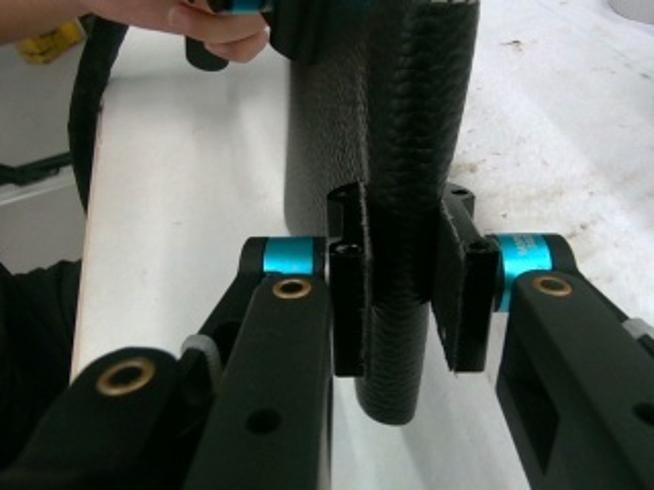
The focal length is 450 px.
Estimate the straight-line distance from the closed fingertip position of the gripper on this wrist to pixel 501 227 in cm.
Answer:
8.6

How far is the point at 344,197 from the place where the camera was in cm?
10.1

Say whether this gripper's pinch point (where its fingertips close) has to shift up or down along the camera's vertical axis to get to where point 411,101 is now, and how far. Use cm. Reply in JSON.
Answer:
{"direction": "up", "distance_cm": 3.3}

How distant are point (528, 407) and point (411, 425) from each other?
0.241ft

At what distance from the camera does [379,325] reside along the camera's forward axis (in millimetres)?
103

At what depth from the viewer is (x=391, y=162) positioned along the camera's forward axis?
9.0 cm

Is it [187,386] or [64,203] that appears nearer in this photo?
[187,386]

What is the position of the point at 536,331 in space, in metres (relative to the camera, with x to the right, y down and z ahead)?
(0.032, 0.013, 0.065)

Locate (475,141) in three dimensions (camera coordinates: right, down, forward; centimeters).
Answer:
(7.3, -5.1, 21.3)

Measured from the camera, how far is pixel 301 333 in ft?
0.213

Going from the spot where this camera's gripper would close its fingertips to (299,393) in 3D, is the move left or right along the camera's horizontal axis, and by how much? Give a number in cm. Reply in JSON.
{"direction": "left", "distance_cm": 2.1}

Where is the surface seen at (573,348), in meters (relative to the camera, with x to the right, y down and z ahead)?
(0.034, 0.014, 0.058)

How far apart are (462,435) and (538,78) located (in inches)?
7.68

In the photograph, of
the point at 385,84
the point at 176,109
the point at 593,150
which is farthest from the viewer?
the point at 176,109

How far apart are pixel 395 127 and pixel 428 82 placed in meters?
0.010

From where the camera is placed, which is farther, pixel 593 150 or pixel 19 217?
pixel 19 217

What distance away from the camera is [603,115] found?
0.671 ft

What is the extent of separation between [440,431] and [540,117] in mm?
162

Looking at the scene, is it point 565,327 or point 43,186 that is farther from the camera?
point 43,186

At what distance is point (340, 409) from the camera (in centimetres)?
14.7

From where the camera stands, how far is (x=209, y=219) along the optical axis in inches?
8.73

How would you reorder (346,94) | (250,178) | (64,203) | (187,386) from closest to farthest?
(187,386)
(346,94)
(250,178)
(64,203)

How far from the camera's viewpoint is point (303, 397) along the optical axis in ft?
0.175

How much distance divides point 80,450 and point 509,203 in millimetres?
175

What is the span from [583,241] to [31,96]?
4.866 feet

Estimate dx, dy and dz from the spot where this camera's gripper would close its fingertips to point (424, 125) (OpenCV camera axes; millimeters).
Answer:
(1, -29, -27)

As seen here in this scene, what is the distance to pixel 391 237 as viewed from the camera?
3.74 inches
